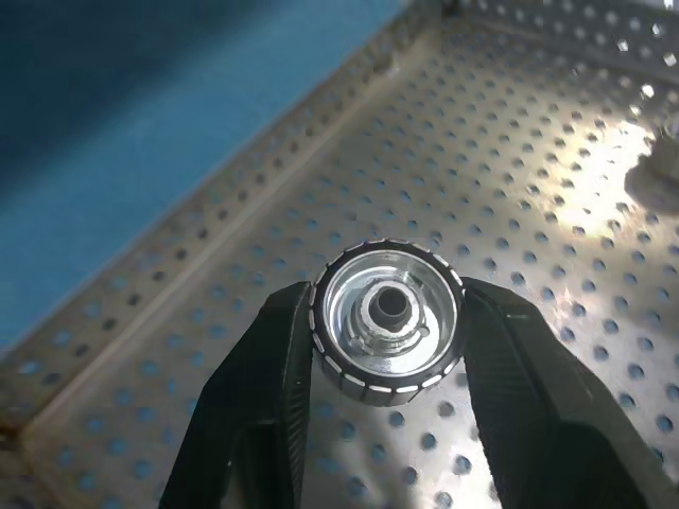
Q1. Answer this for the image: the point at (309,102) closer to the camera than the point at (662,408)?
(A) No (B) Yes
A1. A

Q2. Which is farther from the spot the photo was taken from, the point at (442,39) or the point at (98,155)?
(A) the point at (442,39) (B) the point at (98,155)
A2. A

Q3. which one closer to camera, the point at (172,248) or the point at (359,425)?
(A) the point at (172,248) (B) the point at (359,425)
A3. B

